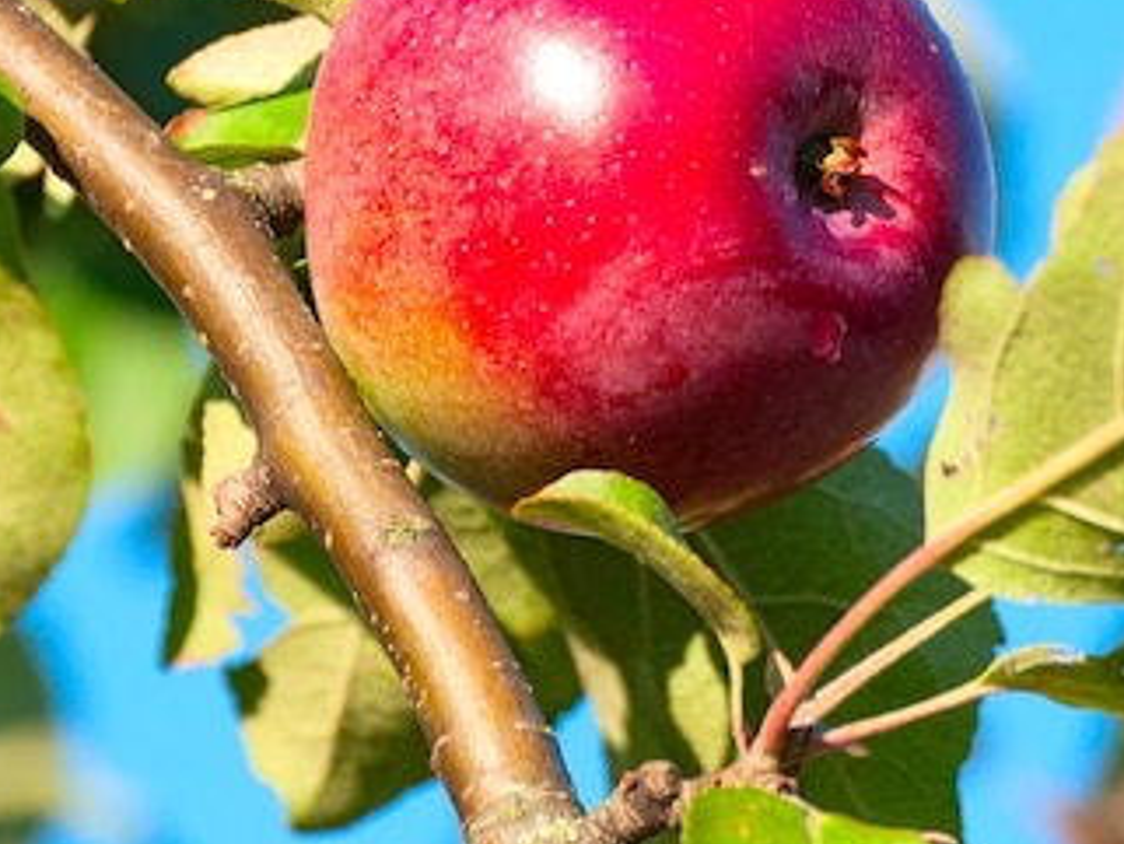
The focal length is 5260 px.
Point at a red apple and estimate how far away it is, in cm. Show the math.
Position in the image: (642, 187)
Opposite edges: (306, 201), (985, 173)
Span in pixels = sqrt((985 - 306)^2 + (201 - 173)^2) = 680 px
Real span: about 7.1 cm
Depth = focal length * real span / span in pixels = 5260 * 7.1 / 680 = 54.9 cm
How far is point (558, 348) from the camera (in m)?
0.545
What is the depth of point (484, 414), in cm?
54.9
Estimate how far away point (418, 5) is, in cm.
55.8
